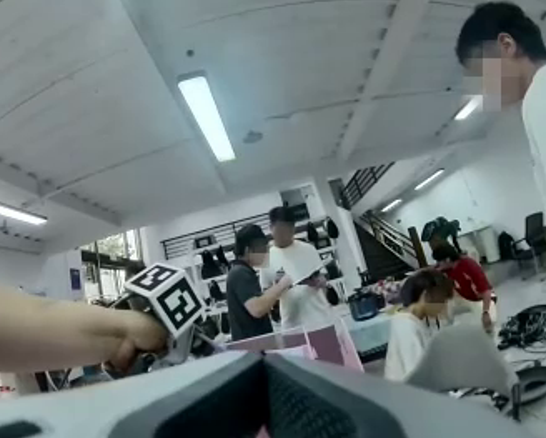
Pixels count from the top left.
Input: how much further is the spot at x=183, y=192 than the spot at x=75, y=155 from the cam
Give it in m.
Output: 1.56 m
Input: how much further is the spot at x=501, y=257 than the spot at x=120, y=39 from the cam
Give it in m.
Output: 2.48 m
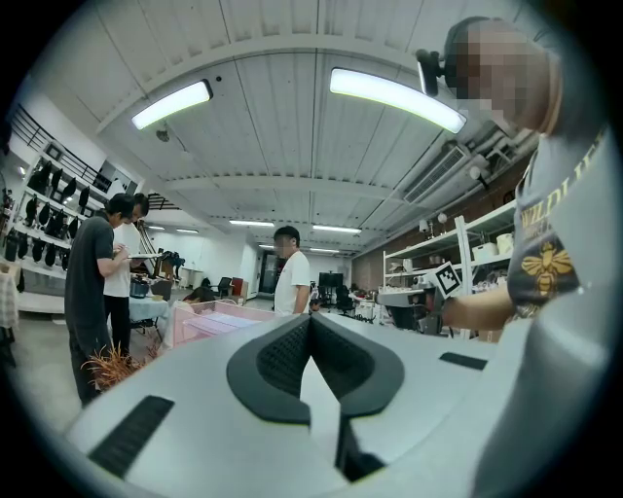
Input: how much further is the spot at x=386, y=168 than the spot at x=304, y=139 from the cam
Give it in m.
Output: 0.28 m
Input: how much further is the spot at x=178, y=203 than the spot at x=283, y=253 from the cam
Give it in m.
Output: 1.58 m
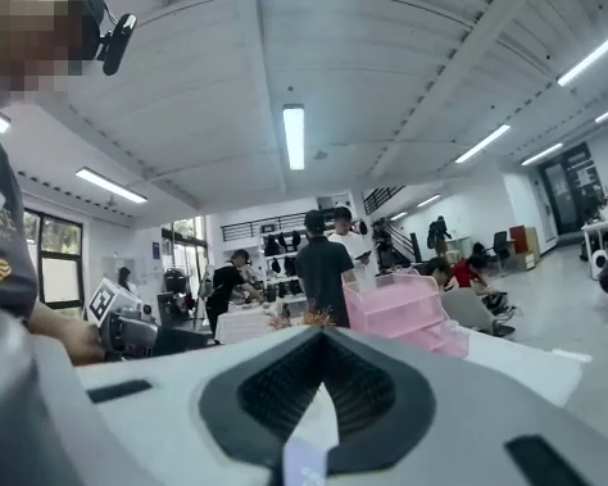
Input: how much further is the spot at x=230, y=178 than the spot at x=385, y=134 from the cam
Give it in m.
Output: 0.70 m
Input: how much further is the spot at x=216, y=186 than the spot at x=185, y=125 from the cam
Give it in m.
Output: 1.57 m
